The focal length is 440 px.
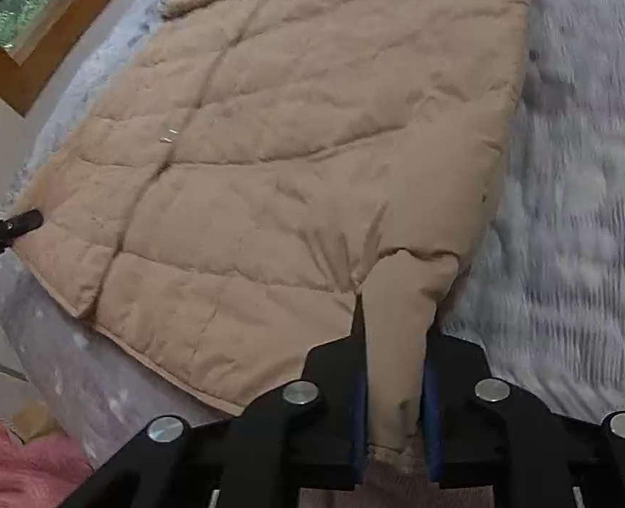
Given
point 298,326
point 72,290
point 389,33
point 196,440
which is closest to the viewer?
point 196,440

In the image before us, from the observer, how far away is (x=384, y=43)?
8.48 inches

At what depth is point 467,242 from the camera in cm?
12.8

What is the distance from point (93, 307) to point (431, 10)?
279 mm

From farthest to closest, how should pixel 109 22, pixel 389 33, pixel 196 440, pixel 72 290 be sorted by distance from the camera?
pixel 109 22 → pixel 72 290 → pixel 389 33 → pixel 196 440

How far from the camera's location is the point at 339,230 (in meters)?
0.17

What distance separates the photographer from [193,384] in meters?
0.19

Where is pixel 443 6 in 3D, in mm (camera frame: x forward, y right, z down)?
(199, 65, -130)

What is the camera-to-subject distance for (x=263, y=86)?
10.40 inches

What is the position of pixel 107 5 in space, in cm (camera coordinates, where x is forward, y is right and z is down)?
(146.6, -89.2, -95.6)

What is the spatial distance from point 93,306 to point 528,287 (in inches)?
10.34

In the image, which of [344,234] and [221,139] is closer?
[344,234]

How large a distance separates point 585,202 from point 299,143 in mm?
139

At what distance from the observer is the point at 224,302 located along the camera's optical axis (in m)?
0.20

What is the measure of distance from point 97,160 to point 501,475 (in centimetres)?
41.9

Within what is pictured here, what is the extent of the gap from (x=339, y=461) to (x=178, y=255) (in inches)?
7.43

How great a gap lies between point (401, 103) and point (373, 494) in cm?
16.3

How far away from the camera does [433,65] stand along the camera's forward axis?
0.608 feet

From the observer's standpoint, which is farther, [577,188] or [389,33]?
[389,33]

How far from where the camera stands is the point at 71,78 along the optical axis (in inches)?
56.13

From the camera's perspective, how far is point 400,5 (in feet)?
0.73

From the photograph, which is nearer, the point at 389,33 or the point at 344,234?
the point at 344,234

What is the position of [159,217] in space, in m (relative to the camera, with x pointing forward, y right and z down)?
(0.266, -0.096, -0.020)
